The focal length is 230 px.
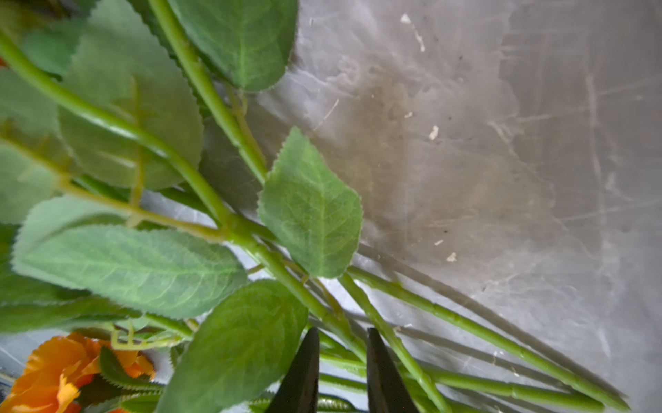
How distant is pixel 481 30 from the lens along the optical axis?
0.073m

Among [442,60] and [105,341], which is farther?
[105,341]

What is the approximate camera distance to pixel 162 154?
0.239ft

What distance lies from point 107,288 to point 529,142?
0.154 metres

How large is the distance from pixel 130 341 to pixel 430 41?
187 millimetres

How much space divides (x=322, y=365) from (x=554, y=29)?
0.174 m

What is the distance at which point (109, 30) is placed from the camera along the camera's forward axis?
63 mm

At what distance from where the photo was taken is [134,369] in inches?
6.00

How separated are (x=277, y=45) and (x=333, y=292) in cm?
10.2

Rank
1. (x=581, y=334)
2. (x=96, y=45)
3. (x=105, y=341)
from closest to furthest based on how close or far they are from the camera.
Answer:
(x=96, y=45), (x=581, y=334), (x=105, y=341)

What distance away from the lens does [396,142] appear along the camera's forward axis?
89 mm

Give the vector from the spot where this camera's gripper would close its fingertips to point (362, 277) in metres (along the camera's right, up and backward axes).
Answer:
(0.011, 0.020, -0.013)

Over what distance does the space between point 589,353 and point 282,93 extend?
184mm

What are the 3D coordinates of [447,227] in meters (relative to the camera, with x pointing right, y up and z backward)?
(0.047, -0.008, -0.100)

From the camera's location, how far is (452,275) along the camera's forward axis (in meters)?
0.108

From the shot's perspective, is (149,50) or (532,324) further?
(532,324)

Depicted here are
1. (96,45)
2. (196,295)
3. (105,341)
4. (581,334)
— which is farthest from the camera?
(105,341)

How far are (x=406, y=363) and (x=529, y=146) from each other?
0.327 feet

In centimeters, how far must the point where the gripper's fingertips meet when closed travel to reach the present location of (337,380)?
6.4

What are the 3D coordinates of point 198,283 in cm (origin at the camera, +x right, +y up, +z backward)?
(-5.0, -2.5, -8.2)

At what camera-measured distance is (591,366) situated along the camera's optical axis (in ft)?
0.390

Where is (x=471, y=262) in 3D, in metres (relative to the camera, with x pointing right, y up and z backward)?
(0.060, -0.023, -0.104)

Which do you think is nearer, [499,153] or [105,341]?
[499,153]

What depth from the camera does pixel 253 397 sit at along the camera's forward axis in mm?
75

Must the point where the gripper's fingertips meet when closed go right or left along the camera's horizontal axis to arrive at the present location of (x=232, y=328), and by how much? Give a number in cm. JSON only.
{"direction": "left", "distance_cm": 3.5}

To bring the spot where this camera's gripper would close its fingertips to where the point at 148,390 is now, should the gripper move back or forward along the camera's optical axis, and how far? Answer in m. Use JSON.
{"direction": "forward", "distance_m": 0.045}

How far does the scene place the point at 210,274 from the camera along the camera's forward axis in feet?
0.268
